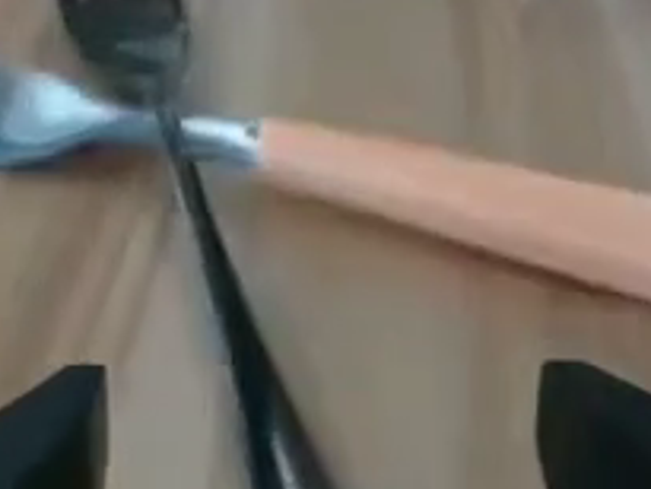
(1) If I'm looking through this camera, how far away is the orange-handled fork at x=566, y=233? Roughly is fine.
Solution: Roughly 17 cm from the viewpoint.
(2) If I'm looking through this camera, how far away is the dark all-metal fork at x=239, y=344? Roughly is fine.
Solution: Roughly 15 cm from the viewpoint.
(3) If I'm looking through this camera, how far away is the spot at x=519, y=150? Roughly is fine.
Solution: Roughly 19 cm from the viewpoint.
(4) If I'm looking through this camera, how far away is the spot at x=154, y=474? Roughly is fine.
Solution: Roughly 14 cm from the viewpoint.
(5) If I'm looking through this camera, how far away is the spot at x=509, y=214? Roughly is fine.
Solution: Roughly 17 cm from the viewpoint.
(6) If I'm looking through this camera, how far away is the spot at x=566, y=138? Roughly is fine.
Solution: Roughly 20 cm from the viewpoint.
